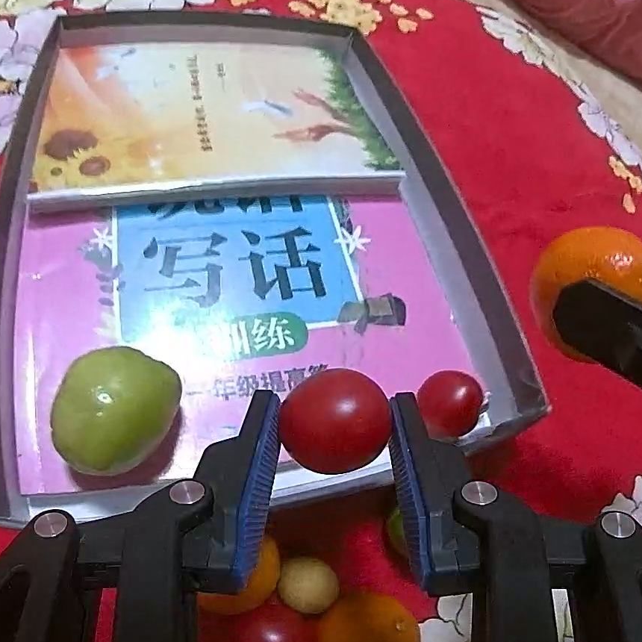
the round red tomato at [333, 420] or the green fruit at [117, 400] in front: round red tomato
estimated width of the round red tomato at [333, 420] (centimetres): 3
